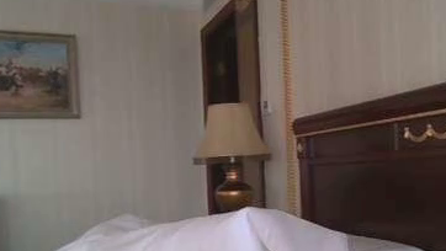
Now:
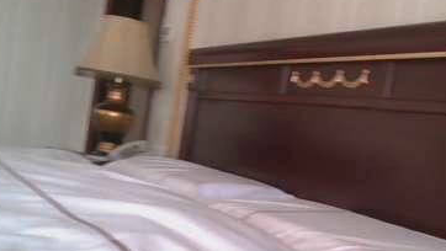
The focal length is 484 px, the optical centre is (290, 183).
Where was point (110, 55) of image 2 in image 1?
[221, 140]
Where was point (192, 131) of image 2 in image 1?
[311, 196]
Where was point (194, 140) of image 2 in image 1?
[314, 206]
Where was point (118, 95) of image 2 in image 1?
[235, 174]
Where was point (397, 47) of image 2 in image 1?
out of view
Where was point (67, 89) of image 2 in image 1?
[184, 176]
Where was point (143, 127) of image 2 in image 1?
[261, 198]
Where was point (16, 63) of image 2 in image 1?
[139, 160]
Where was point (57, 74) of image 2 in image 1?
[174, 161]
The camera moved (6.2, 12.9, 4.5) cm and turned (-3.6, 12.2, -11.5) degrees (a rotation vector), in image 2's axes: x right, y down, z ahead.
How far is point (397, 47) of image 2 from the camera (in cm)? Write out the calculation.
Match in image 1: out of view, so can't triangulate
Depth by eye: about 125.9 cm
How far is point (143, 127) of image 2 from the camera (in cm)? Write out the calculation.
Match in image 1: (261, 198)
Lens distortion: small
Without the rotation = (261, 198) rotated by (3.6, -12.2, 11.5) degrees = (156, 151)
Shift in y = 151 - 127 = 24 px
Pixels from centre = 151 - 183 = -32 px
Depth = (focal length * move down - pixels from centre * move ahead) / shift = (484 * 12.9 - (-32) * 4.5) / 24 = (6243.6 - (-144)) / 24 = 6387.6 / 24 = 266.2 cm
